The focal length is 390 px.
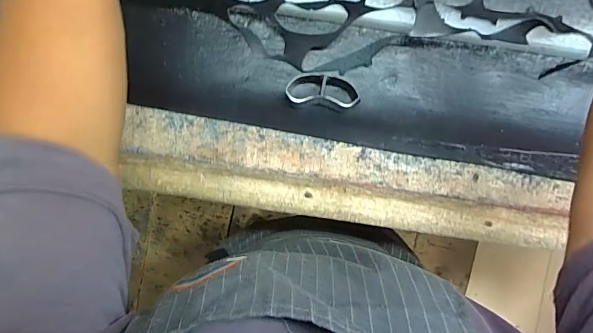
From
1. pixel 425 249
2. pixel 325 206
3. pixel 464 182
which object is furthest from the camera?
pixel 425 249

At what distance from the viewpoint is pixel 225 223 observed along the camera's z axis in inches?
53.18

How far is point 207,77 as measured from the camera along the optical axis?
47.8cm

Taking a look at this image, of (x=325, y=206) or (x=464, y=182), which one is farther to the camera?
(x=464, y=182)

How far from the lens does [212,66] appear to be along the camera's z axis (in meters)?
0.479

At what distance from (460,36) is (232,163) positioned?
0.297m

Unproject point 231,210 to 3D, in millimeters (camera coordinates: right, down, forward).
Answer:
(-227, 152, 1355)

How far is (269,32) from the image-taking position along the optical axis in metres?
0.482

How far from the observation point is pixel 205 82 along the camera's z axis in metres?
0.478

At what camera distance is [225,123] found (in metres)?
0.472

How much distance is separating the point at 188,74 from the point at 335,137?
7.77 inches

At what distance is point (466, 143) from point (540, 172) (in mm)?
91

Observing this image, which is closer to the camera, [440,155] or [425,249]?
[440,155]

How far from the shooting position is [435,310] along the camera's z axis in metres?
0.264

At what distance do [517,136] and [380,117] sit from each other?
0.534 ft

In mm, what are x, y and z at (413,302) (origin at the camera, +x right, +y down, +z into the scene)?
(77, 91, 266)

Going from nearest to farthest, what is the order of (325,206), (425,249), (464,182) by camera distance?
(325,206) < (464,182) < (425,249)

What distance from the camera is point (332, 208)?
0.438m

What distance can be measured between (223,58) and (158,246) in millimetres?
1034

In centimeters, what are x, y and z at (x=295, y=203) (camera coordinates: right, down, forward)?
(-0.1, 4.1, 43.7)

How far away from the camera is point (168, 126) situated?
469 mm

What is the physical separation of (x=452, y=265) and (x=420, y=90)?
110.8 centimetres

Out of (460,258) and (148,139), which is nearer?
(148,139)
